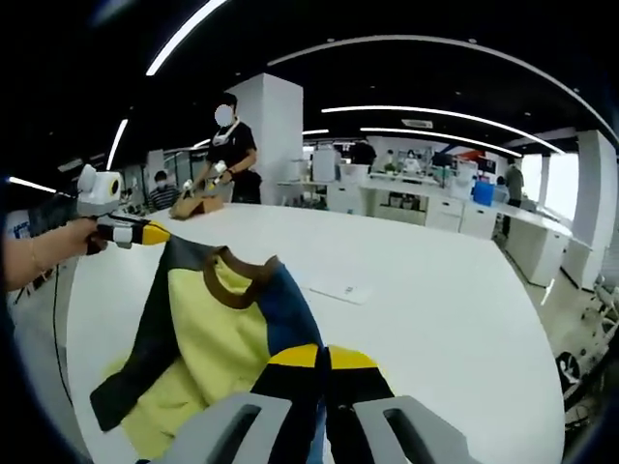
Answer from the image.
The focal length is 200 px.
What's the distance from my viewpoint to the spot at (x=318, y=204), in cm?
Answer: 299.4 cm
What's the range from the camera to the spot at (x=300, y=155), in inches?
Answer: 128.1 in
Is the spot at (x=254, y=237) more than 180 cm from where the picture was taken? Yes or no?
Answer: No
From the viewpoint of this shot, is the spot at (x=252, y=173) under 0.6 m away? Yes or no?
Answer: No
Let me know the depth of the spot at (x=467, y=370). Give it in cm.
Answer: 20.2 cm
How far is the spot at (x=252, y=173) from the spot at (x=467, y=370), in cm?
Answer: 168.8 cm
